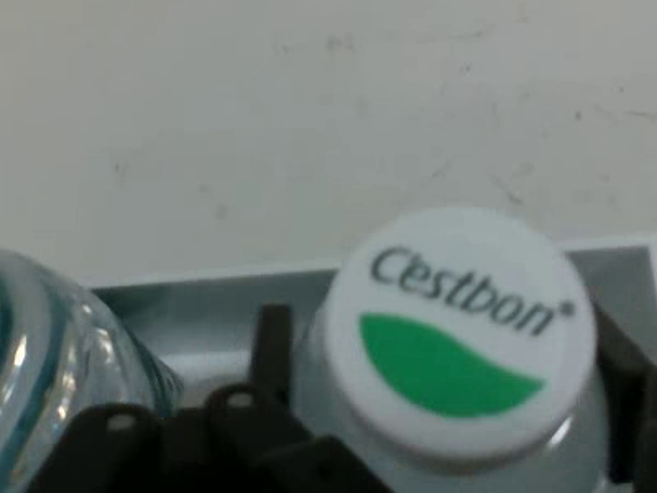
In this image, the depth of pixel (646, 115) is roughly 328mm.
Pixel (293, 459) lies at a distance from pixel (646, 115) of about 245mm.
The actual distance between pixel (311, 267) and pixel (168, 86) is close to 136mm.
